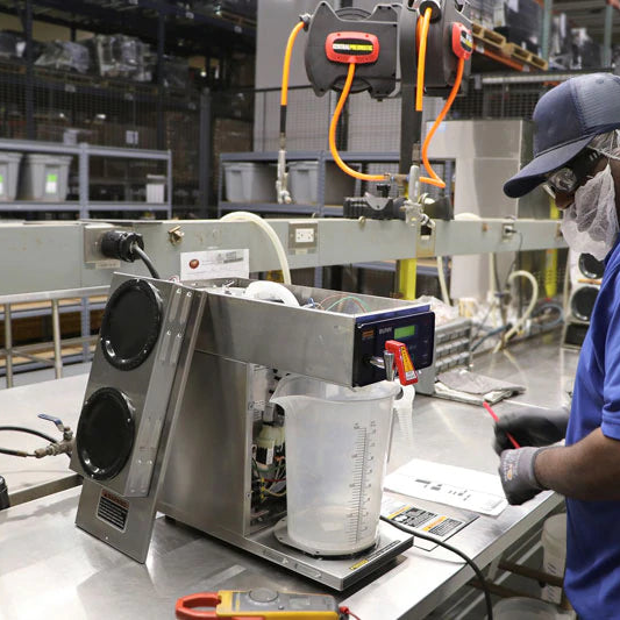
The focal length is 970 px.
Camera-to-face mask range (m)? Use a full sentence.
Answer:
From where the picture was taken, the face mask is about 1.70 metres away.
